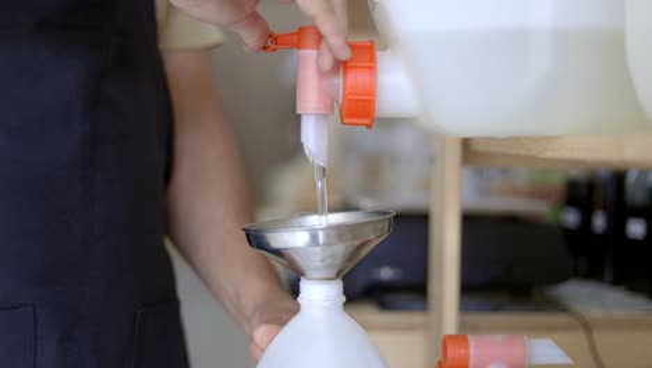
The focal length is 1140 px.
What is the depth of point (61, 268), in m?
1.052
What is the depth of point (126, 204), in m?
1.117
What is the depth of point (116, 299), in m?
1.091
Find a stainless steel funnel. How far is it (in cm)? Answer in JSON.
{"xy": [321, 241], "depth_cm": 77.9}
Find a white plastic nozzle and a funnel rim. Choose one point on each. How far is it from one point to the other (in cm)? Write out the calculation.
White plastic nozzle: at (315, 137), depth ≈ 85.0 cm
Funnel rim: at (319, 226), depth ≈ 77.8 cm
Gap across the image ≈ 6.4 cm
Depth gap = 85.0 - 77.8 = 7.2 cm
Total distance = √(gap across the image² + depth gap²) = √(6.4² + 7.2²) = 9.6 cm
